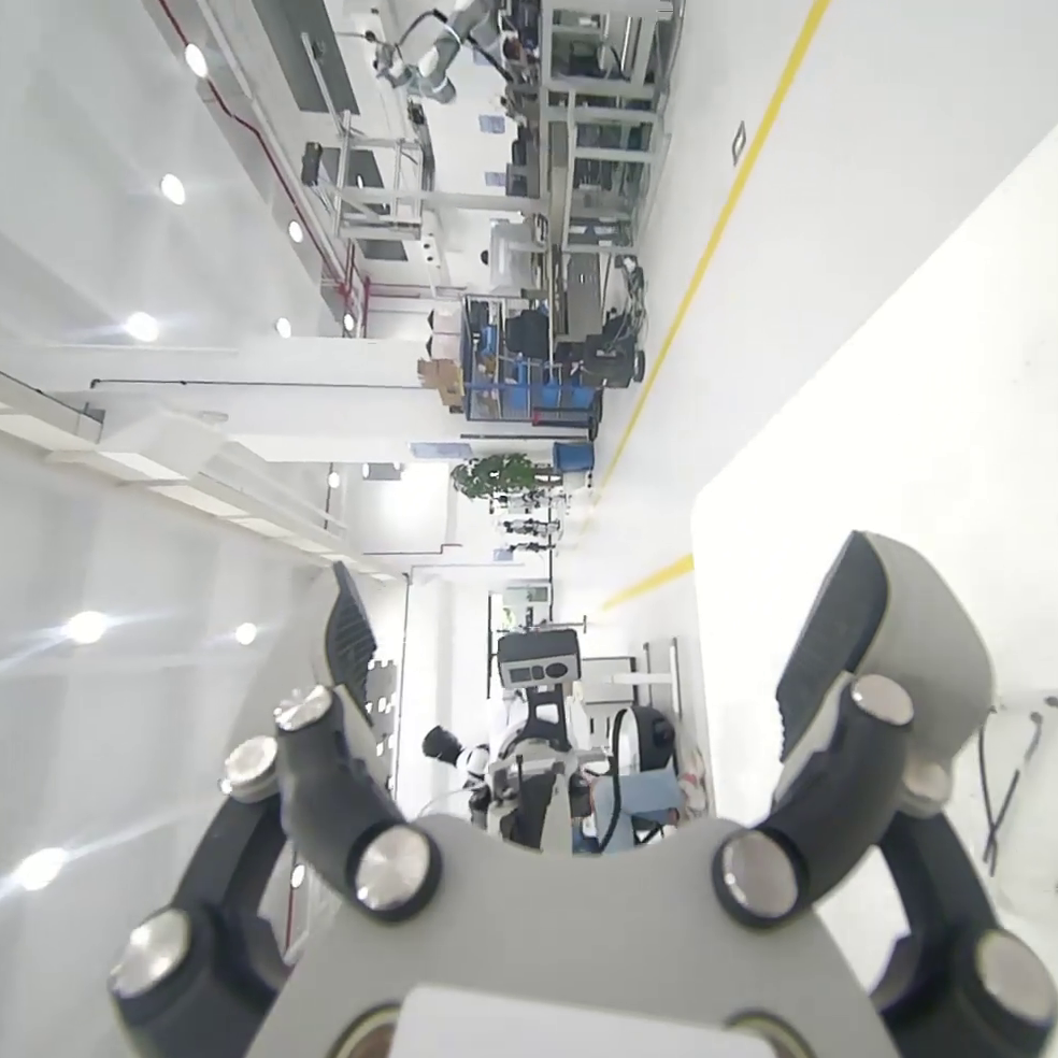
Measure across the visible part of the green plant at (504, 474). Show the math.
Physical span ≈ 107.3 cm
Edge pixels: (455, 486), (537, 467)
Span in pixels = √((537 − 455)² + (486 − 467)²) = 84 px
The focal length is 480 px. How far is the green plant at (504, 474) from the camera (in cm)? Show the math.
Depth = focal length × physical span ÷ span in pixels = 480 × 107.3 ÷ 84 = 613.1 cm
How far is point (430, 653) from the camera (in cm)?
707.5
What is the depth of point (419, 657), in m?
7.046
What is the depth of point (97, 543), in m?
4.243
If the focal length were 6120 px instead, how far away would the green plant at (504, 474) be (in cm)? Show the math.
Depth = focal length × physical span ÷ span in pixels = 6120 × 107.3 ÷ 84 = 7817.6 cm
